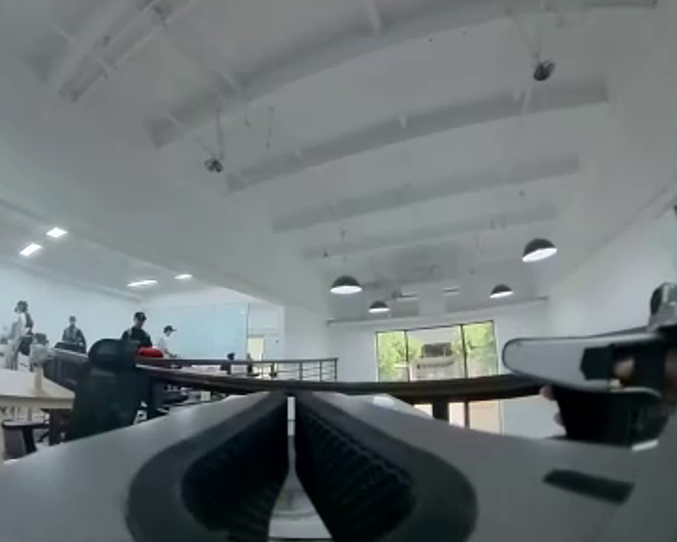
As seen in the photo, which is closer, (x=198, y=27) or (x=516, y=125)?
(x=198, y=27)

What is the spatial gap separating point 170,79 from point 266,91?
3.332 feet

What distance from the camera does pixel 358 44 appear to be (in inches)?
83.38

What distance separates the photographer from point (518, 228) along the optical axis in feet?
17.87

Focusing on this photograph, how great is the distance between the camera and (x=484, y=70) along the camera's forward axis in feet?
8.39

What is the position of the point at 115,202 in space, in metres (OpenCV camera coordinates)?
(-2.444, -0.744, 2.468)

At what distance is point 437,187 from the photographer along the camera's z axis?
178.31 inches

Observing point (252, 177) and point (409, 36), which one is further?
point (252, 177)

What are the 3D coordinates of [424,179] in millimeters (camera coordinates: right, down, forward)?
(1394, -1431, 4388)

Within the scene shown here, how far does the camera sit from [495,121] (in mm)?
3219

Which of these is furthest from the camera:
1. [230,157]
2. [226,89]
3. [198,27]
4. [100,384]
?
[230,157]

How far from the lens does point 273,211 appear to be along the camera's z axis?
16.568ft

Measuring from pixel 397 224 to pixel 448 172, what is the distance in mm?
1511

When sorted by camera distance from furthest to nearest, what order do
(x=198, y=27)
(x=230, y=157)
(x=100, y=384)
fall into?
(x=230, y=157) → (x=198, y=27) → (x=100, y=384)

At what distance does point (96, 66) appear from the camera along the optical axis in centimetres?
161.4

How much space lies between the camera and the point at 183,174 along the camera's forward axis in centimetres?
340.6

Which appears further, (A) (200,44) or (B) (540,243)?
(B) (540,243)

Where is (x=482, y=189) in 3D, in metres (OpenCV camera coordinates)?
(2.337, -1.265, 4.315)

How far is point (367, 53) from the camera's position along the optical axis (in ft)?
6.93

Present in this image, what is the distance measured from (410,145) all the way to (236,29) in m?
2.62

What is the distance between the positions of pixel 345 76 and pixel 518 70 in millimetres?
1957

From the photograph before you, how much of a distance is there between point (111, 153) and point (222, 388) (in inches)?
118.95

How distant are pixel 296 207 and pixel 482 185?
10.401 ft
